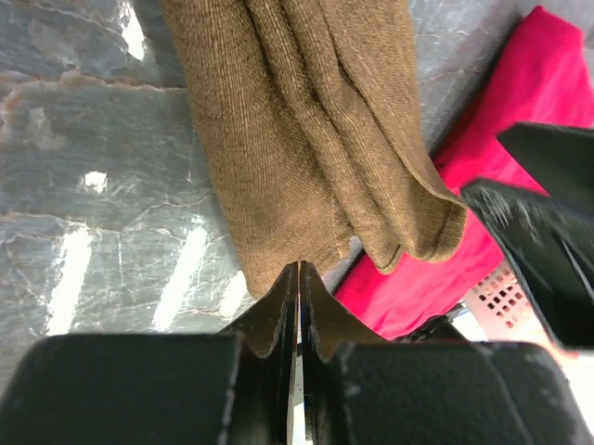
How far does pixel x=329, y=304 sit from pixel x=390, y=171? Give it in metres. Number only.
=> 0.065
How far does pixel x=83, y=203 sit from pixel x=538, y=303? Give it in metres. Number only.
=> 0.177
How far does pixel x=468, y=165 sit from pixel x=543, y=176? Give it in metres. Number only.
=> 0.052
Which is nearer to us in this shot, pixel x=323, y=44 or pixel x=543, y=176?
=> pixel x=323, y=44
